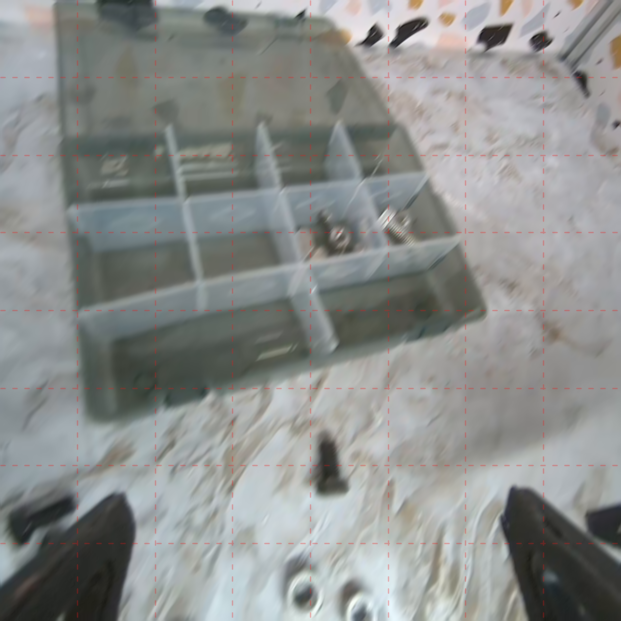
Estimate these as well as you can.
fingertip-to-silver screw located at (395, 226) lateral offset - 0.070 meters to the right
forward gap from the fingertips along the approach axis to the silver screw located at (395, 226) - 0.281 meters
